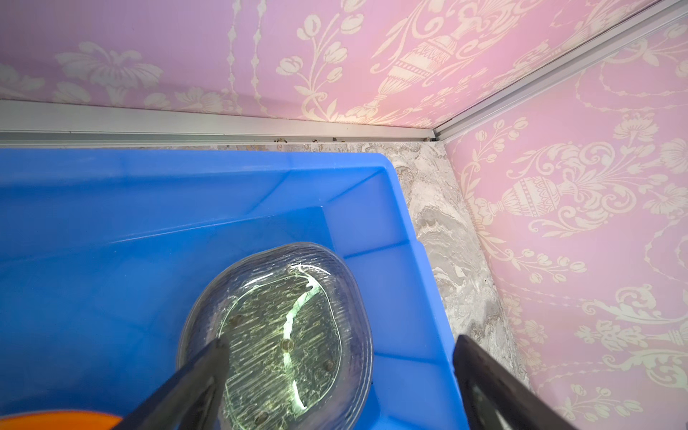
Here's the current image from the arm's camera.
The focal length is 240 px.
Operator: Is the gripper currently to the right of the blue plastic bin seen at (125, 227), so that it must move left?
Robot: Yes.
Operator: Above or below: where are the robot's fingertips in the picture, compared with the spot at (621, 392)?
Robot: The robot's fingertips appear above the spot at (621, 392) in the picture.
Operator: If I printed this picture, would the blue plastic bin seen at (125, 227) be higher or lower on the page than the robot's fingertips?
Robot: In the picture, the blue plastic bin seen at (125, 227) appears higher than the robot's fingertips.
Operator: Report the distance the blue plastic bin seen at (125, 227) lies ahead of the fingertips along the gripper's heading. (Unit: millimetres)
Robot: Around 58 millimetres forward.
